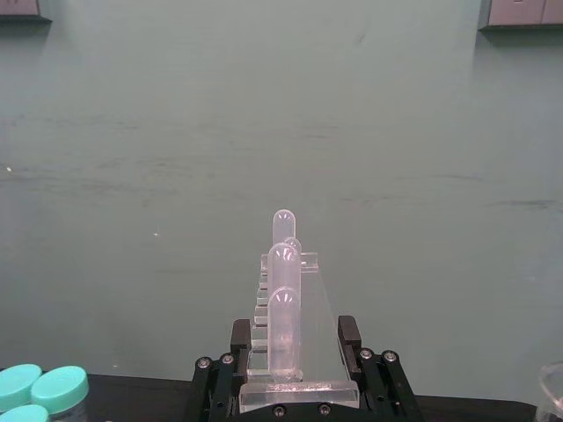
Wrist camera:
1. Camera-to-pixel (248, 135) range?
roughly 27.0 inches
2. Camera-to-pixel (50, 273) range?
roughly 31.4 inches
3. Camera-to-pixel (533, 207) range?
roughly 26.5 inches
4. Camera-to-pixel (95, 354) range?
roughly 33.7 inches
5. Camera-to-pixel (33, 281) range?
roughly 31.7 inches
